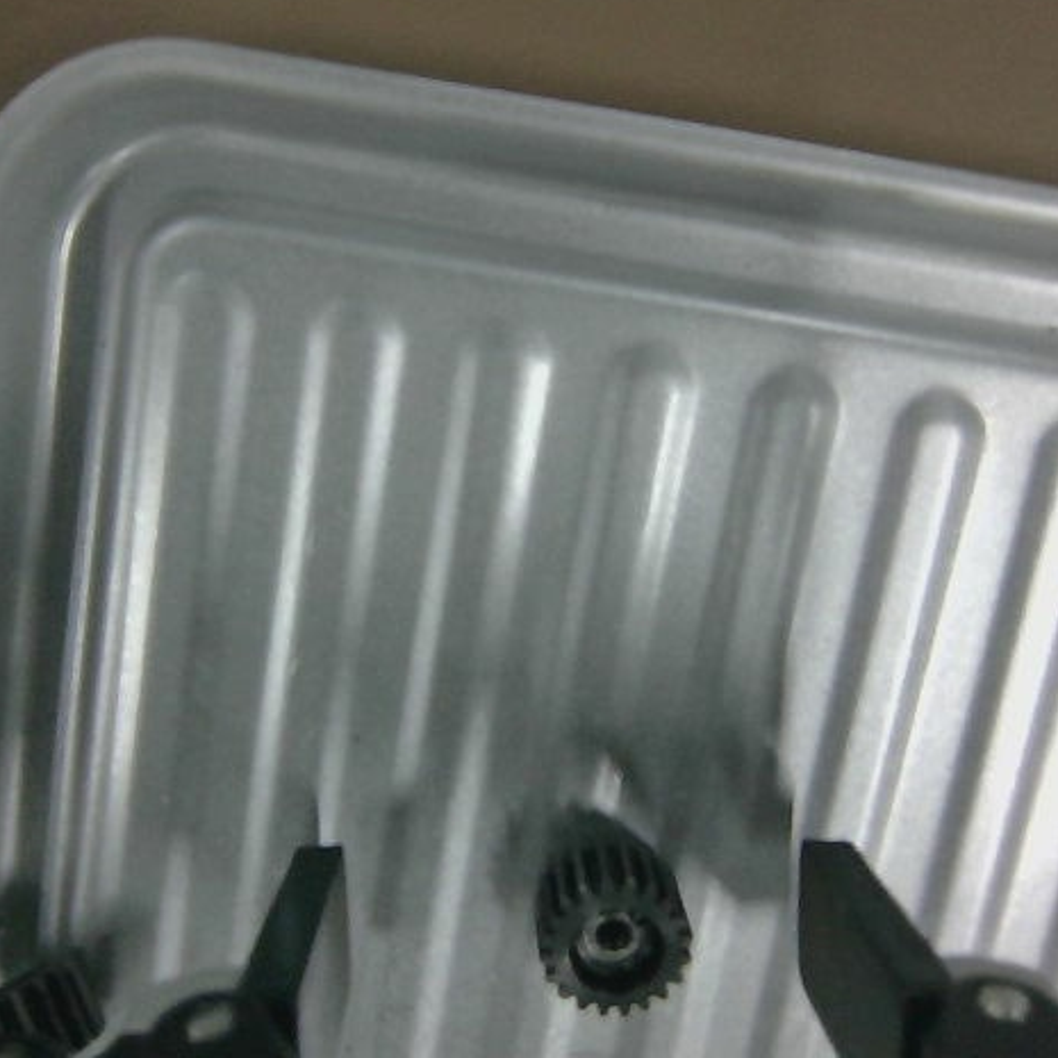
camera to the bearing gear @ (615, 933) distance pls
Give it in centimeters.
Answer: 15.1
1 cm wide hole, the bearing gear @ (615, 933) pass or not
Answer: No
